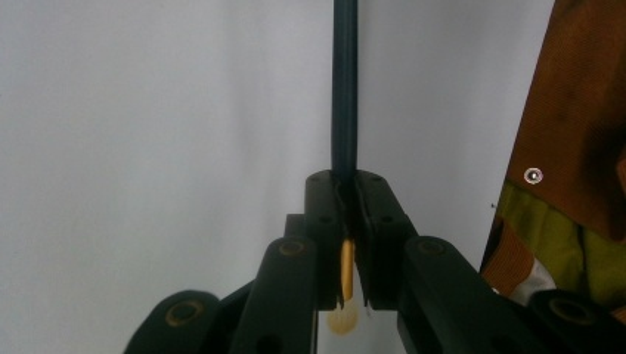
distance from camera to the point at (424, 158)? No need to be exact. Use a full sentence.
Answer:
Seen from the camera, the point at (424, 158) lies at a depth of 16 centimeters.
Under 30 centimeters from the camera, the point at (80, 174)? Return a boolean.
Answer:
true
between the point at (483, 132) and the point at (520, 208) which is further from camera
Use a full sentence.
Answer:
Comparing the point at (483, 132) with the point at (520, 208), the object at greater depth is the point at (520, 208).
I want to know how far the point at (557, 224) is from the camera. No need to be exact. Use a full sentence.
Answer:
The camera sees the point at (557, 224) at a depth of 21 centimeters.
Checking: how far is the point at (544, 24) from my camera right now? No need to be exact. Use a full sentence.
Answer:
The distance from the camera to the point at (544, 24) comes out to 16 centimeters.
